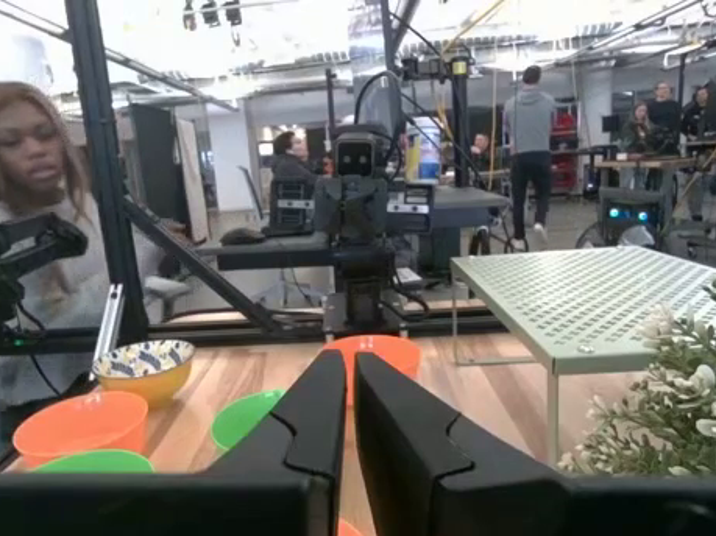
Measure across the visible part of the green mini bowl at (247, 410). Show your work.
Physical size: about 7.1 cm
Opposite edges: (215, 441), (265, 391)
Size in pixels = sqrt((265 - 215)^2 + (441 - 391)^2) = 71 px
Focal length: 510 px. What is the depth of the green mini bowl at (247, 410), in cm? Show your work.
Depth = focal length * physical size / size in pixels = 510 * 7.1 / 71 = 51.0 cm
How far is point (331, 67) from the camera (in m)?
4.044
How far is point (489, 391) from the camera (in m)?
0.564
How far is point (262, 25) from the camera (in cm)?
405.5
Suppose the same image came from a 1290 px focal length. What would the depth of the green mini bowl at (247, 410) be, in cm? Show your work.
Depth = focal length * physical size / size in pixels = 1290 * 7.1 / 71 = 129.0 cm
